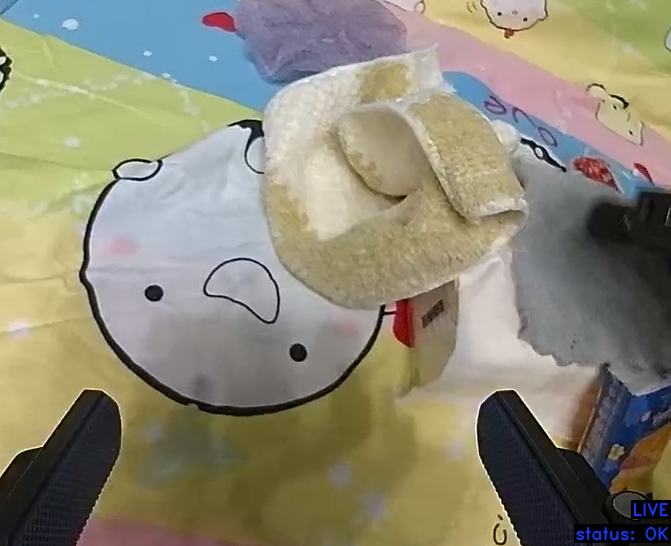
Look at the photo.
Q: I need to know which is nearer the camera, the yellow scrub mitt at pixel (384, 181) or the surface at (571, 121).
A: yellow scrub mitt at pixel (384, 181)
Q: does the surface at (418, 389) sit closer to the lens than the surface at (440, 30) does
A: Yes.
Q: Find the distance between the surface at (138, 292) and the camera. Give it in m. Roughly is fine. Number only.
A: 0.21
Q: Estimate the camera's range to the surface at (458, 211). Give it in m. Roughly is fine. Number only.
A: 0.18
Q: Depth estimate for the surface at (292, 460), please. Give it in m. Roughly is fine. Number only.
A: 0.20
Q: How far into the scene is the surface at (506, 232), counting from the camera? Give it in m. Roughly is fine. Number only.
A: 0.20
